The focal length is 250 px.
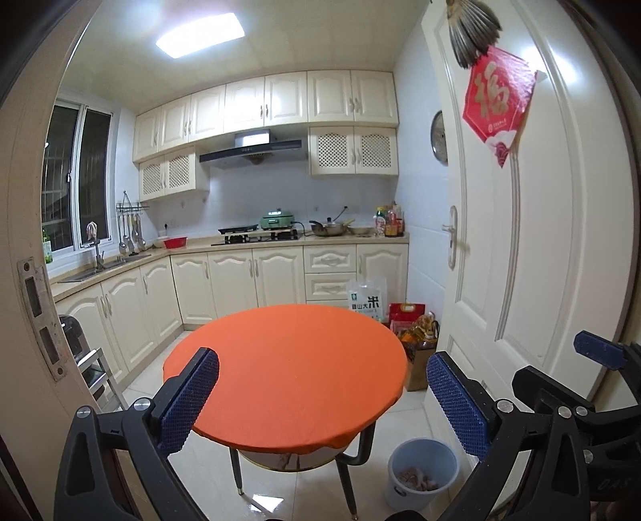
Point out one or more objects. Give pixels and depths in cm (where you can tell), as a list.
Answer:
- light blue trash bin (422, 471): 63.6 cm
- rice bag (367, 299): 180.3 cm
- round orange table (289, 369)
- white door (521, 241)

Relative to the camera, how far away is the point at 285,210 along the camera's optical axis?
2.201 metres

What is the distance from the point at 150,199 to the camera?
1936mm

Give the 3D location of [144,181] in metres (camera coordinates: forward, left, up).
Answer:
(1.894, 1.736, 0.987)

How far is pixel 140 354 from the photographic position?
1.399 metres

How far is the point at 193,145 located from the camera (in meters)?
1.805

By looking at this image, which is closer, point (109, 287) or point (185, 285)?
point (109, 287)

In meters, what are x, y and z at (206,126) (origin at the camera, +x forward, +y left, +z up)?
(1.700, 0.975, 1.324)

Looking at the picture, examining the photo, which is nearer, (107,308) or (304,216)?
(107,308)

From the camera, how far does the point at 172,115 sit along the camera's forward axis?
5.420 ft

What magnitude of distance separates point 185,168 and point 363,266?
1769 mm

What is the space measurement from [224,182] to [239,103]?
791 mm

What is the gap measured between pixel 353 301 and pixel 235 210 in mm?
1385

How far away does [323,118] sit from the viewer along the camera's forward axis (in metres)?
1.692

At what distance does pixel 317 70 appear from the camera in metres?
1.557

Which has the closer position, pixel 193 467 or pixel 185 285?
pixel 193 467

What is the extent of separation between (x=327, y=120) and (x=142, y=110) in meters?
1.831

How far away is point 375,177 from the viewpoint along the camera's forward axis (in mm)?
2067
